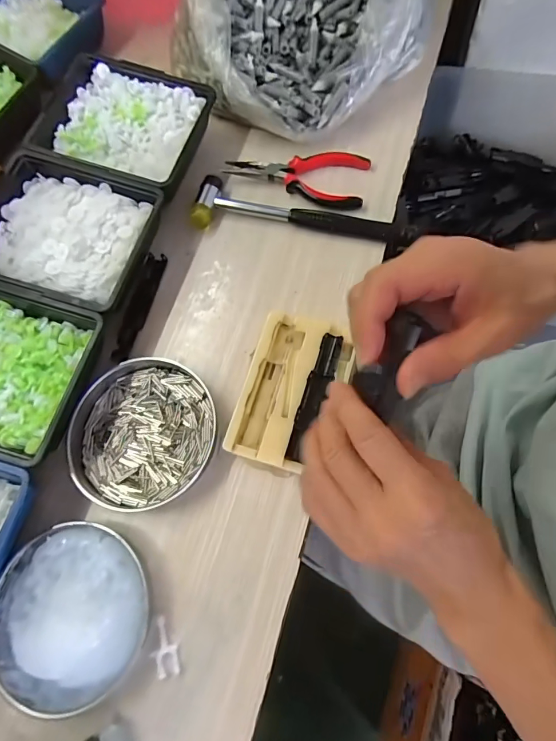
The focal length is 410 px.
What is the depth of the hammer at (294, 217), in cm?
42.9
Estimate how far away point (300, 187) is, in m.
0.444
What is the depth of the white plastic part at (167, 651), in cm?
32.2
